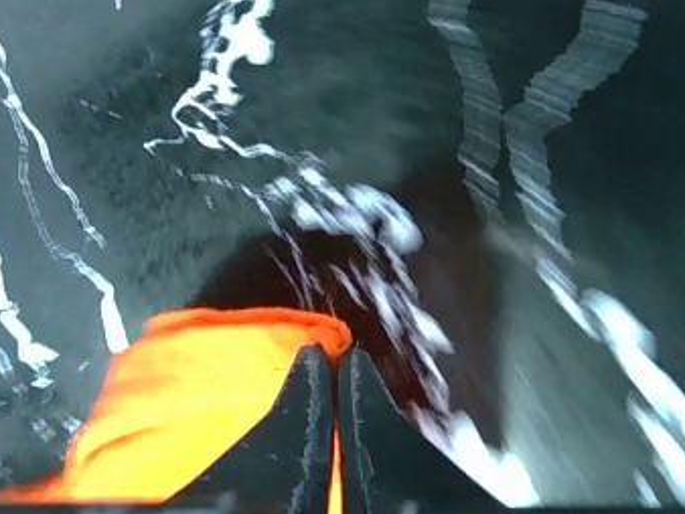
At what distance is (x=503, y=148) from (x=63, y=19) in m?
0.123

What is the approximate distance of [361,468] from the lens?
9.0 cm

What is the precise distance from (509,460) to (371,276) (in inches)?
2.43

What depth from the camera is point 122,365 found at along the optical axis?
237mm

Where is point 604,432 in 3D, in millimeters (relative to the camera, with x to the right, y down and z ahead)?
(66, 44, 198)

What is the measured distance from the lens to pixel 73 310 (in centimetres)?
25.0

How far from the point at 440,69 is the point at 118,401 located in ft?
0.434

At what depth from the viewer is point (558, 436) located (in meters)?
0.203

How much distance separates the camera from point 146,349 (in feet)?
0.766

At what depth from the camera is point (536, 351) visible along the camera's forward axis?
0.649 ft

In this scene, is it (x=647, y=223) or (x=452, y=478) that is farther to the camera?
(x=647, y=223)

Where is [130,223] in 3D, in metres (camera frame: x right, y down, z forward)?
(-0.061, -0.010, 0.230)

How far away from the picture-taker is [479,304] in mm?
199

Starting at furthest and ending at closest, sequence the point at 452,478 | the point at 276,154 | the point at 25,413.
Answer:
the point at 25,413 > the point at 276,154 > the point at 452,478

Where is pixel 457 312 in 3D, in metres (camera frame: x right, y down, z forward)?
(0.029, 0.014, 0.202)

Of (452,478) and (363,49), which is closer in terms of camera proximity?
(452,478)

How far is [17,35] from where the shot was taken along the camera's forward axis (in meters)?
0.222

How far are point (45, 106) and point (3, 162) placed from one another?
0.086 feet

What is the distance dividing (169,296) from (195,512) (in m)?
0.204

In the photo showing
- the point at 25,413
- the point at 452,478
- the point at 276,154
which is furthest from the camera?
the point at 25,413

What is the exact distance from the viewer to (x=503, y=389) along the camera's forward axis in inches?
8.05

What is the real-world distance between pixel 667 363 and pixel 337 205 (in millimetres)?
89

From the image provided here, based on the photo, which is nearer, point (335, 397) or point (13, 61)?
point (335, 397)
